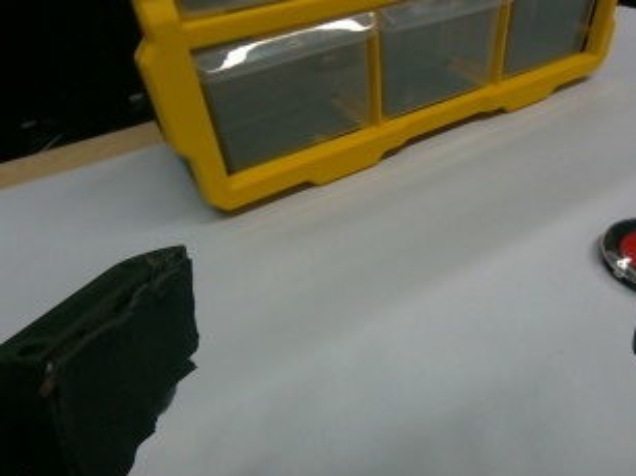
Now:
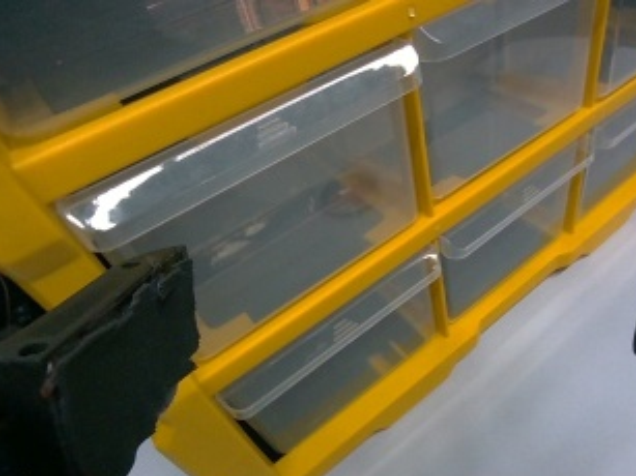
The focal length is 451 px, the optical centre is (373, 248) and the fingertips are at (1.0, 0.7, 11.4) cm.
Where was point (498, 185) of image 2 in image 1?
out of view
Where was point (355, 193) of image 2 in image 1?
out of view
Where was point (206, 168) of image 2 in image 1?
out of view
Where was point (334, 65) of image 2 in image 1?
out of view
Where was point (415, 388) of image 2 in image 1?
[346, 155]
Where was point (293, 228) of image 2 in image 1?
out of view
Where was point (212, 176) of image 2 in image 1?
out of view
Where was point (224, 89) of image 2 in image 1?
out of view
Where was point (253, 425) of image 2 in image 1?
[214, 102]
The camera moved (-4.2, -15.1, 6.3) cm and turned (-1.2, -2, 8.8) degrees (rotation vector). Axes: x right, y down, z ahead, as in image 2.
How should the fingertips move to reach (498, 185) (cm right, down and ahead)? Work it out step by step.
Same point in image 1: out of view, so can't triangulate
Depth by eye ~ 22.6 cm
Right of the camera = (x - centre x) * depth / focal length = (498 - 373) * 22.6 / 451 = 6.3 cm
Down from the camera = (y - centre y) * depth / focal length = (185 - 248) * 22.6 / 451 = -3.2 cm
From the fingertips = (right, down, depth) - fingertips = (6.3, -3.2, 22.6) - (1.0, 0.7, 11.4) = (5.3, -3.9, 11.2) cm
Would the fingertips close on that exact spot? no
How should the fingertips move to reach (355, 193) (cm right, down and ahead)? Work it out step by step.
Same point in image 1: out of view, so can't triangulate
Depth by eye ~ 17.7 cm
Right of the camera = (x - centre x) * depth / focal length = (355 - 373) * 17.7 / 451 = -0.7 cm
Down from the camera = (y - centre y) * depth / focal length = (193 - 248) * 17.7 / 451 = -2.2 cm
From the fingertips = (right, down, depth) - fingertips = (-0.7, -2.2, 17.7) - (1.0, 0.7, 11.4) = (-1.7, -2.9, 6.3) cm
Would the fingertips close on that exact spot? no
